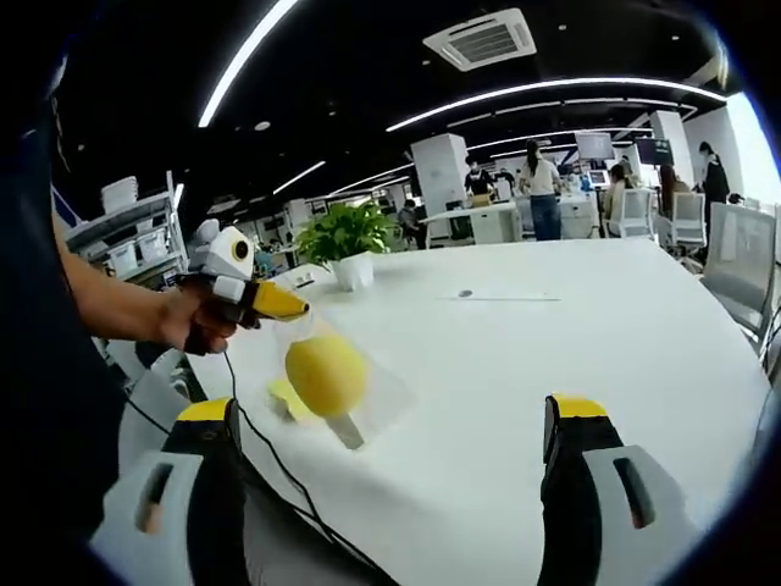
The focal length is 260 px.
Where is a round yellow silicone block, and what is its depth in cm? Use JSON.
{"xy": [326, 369], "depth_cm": 19.0}
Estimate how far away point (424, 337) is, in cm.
50.4
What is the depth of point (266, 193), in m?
5.41
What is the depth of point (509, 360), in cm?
36.0
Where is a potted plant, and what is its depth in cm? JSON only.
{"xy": [337, 241], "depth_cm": 81.9}
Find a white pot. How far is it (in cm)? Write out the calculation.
Location: (354, 271)
Opposite edges: (335, 278), (372, 267)
Apparent size = sqrt((372 - 335)^2 + (278 - 267)^2) = 39 px
Physical size ≈ 14.1 cm
Depth = focal length * physical size / apparent size = 260 * 14.1 / 39 = 94.0 cm
